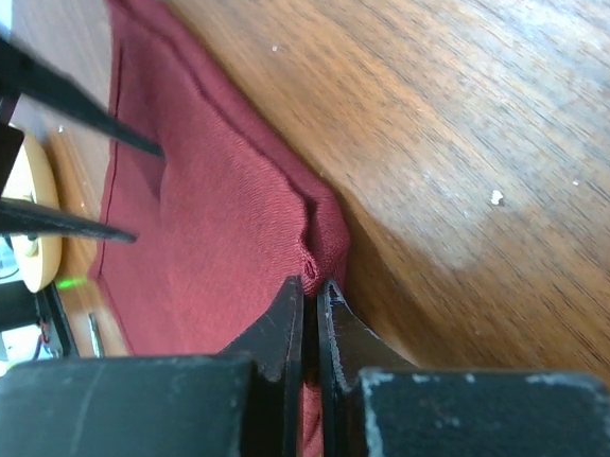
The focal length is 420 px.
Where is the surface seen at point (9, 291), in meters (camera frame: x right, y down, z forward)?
(-0.373, 0.079, 0.529)

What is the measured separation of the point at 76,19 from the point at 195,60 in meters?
0.211

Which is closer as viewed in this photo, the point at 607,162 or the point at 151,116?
the point at 607,162

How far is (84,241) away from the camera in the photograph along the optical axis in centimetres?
41.7

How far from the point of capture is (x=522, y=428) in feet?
0.098

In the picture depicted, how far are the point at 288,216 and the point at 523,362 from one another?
13.8cm

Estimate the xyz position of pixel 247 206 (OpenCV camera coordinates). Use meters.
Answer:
(-0.026, -0.010, 0.190)

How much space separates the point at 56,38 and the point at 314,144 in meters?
0.364

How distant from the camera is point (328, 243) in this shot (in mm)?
149

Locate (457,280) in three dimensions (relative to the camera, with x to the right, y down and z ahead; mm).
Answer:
(47, 16, 126)

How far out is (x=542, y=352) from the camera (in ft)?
0.360

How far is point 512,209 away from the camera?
0.111 m

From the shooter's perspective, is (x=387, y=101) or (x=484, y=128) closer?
(x=484, y=128)

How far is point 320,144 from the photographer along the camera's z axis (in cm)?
16.1

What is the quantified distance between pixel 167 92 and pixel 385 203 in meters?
0.153

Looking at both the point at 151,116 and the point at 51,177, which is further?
the point at 51,177

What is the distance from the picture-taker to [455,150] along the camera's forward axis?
12.1 cm

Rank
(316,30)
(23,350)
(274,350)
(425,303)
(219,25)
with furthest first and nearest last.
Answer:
(23,350) > (219,25) > (316,30) > (425,303) > (274,350)

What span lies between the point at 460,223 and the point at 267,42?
0.367ft

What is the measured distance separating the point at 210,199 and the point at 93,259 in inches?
9.74

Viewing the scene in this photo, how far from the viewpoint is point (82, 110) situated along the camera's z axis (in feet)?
0.673

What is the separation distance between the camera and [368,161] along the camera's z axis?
146mm

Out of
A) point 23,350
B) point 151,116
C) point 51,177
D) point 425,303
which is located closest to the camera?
point 425,303
